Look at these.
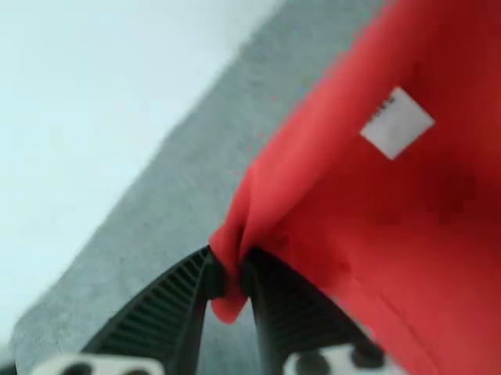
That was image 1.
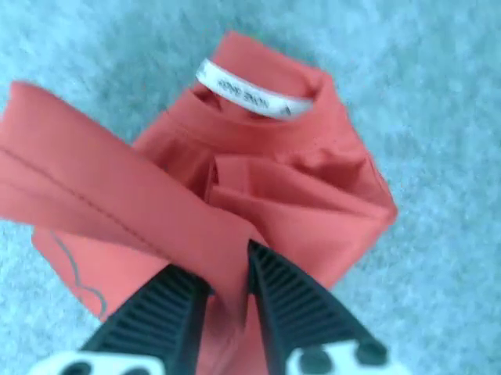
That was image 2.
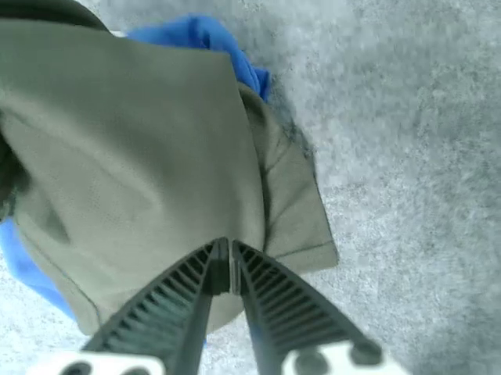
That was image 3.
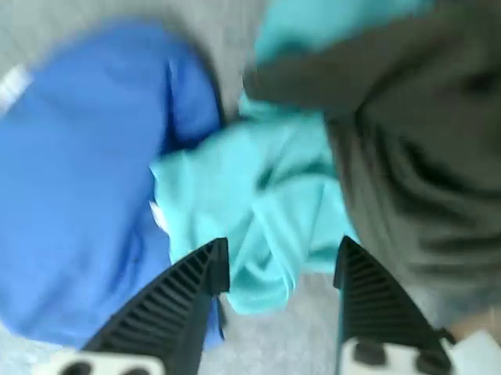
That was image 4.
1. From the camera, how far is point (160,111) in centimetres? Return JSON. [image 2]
{"answer_cm": 20.3}
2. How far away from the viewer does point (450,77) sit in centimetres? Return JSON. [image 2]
{"answer_cm": 18.9}
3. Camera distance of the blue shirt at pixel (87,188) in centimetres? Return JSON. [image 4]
{"answer_cm": 22.6}
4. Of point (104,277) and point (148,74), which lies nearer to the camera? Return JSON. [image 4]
{"answer": "point (148,74)"}
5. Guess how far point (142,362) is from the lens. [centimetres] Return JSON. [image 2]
{"answer_cm": 7.2}
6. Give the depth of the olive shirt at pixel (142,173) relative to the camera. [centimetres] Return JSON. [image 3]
{"answer_cm": 14.2}
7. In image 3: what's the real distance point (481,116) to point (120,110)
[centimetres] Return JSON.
{"answer_cm": 22.5}
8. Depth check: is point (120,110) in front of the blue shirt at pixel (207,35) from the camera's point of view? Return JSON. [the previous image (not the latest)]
{"answer": true}
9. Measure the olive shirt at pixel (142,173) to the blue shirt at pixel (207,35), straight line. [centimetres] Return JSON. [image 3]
{"answer_cm": 11.8}
